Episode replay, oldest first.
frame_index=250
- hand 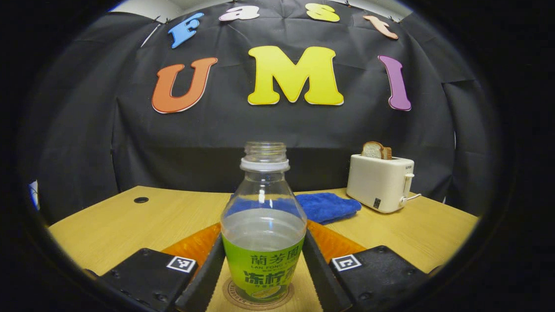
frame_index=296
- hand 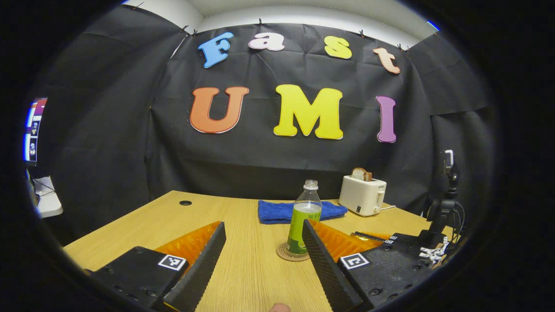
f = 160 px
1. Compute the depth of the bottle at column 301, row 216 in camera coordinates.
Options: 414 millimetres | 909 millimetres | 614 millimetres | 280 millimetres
280 millimetres
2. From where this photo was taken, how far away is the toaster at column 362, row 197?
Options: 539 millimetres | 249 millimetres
539 millimetres
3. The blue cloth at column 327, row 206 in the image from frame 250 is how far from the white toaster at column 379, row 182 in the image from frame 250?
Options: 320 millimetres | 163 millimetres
163 millimetres
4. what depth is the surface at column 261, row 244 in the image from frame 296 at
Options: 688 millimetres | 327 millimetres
327 millimetres
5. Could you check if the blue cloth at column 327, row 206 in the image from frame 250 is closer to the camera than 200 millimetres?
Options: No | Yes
No
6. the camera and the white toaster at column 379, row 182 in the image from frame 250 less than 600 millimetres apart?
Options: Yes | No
Yes
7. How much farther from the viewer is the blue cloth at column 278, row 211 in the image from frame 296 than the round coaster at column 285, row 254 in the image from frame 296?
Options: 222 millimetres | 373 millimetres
222 millimetres
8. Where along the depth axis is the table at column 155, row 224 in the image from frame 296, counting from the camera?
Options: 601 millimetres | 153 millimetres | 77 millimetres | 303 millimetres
303 millimetres
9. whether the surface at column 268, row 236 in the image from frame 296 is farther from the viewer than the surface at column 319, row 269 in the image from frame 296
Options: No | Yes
Yes
